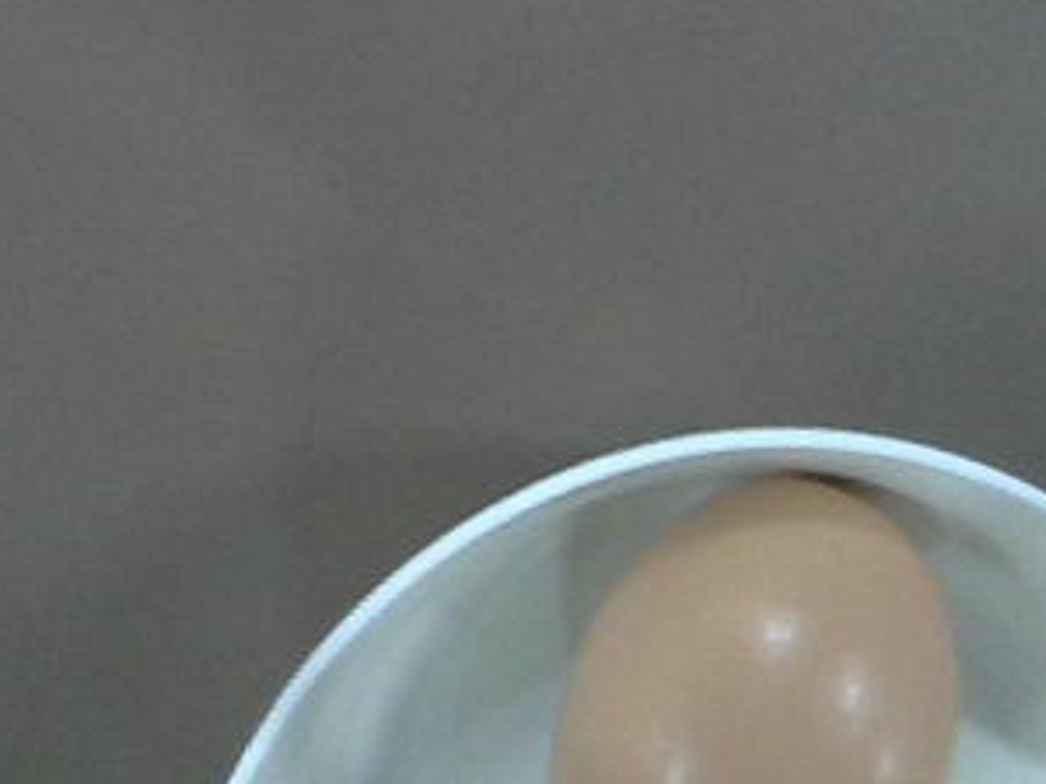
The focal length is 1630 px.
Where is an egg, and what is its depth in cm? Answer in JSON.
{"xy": [764, 694], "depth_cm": 17.3}
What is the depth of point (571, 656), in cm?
20.5
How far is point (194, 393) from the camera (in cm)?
20.5
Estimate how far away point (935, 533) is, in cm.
18.9
